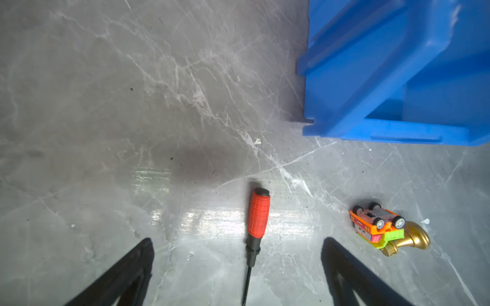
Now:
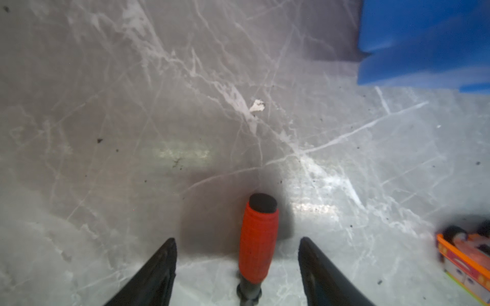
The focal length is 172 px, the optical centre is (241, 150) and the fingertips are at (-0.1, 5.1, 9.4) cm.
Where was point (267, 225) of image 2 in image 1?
[265, 203]
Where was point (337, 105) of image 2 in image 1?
[296, 142]
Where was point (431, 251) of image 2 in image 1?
[348, 221]
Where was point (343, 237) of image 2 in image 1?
[303, 214]
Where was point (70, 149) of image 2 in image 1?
[152, 163]
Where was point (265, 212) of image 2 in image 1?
[264, 196]
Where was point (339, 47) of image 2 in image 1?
[295, 115]
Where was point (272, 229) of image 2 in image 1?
[267, 206]
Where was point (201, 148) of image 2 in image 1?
[228, 163]
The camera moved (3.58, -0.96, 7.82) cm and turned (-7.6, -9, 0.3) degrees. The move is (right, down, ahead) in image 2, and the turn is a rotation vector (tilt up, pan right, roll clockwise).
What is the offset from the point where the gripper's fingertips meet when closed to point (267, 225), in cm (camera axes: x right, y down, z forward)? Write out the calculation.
In image 1: (265, 203)
Lens distortion: small
Corrected for the turn = (265, 203) rotated by (7.6, 9, -0.3) degrees = (292, 180)
Disparity in y = 180 − 225 = -45 px
Pixels from centre = 180 − 150 = 30 px
Depth = (focal length × move down − pixels from centre × move ahead) ÷ disparity = (172 × (-0.96) − 30 × 7.82) ÷ (-45) = (-165.12 − 234.6) ÷ (-45) = -399.72 ÷ (-45) = 8.9 cm
Right of the camera ≈ 1.4 cm
Down from the camera ≈ 3.7 cm
From the fingertips = (right, down, depth) − fingertips = (1.4, 3.7, 8.9) − (-0.1, 5.1, 9.4) = (1.5, -1.4, -0.5) cm
Between the fingers? maybe
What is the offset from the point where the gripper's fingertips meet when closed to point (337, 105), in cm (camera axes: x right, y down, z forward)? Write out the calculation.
In image 1: (296, 142)
Lens distortion: small, but non-square pixels can throw off triangulation
Estimated depth ≈ 9.1 cm
Right of the camera ≈ 5.1 cm
Down from the camera ≈ -2.2 cm
From the fingertips = (right, down, depth) − fingertips = (5.1, -2.2, 9.1) − (-0.1, 5.1, 9.4) = (5.2, -7.3, -0.3) cm
Between the fingers? no
